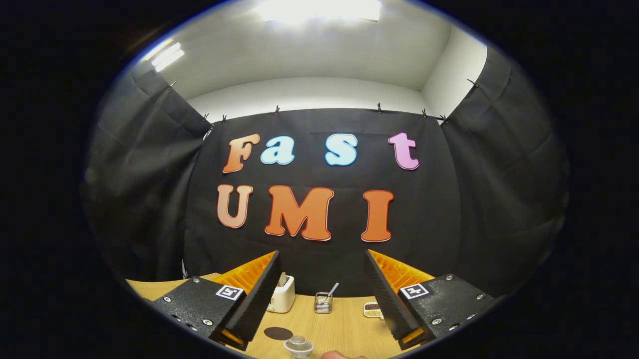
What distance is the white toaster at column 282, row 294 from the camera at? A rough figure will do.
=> 46 centimetres
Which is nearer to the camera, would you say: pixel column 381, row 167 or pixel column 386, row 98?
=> pixel column 381, row 167
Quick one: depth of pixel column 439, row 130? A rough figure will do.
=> 89 centimetres
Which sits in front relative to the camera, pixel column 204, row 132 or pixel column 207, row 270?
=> pixel column 207, row 270
